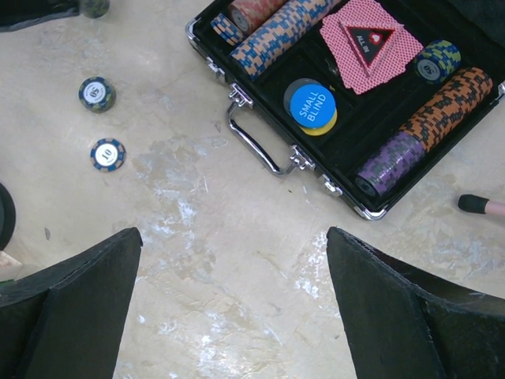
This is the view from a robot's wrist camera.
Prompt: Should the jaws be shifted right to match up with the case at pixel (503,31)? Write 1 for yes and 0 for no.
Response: 1

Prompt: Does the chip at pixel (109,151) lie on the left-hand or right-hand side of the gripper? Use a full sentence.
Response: Relative to the end effector, the chip at pixel (109,151) falls on the left.

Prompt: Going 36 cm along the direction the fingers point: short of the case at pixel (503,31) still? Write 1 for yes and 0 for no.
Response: 0

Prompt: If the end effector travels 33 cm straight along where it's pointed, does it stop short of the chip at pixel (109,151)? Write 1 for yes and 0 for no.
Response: 0

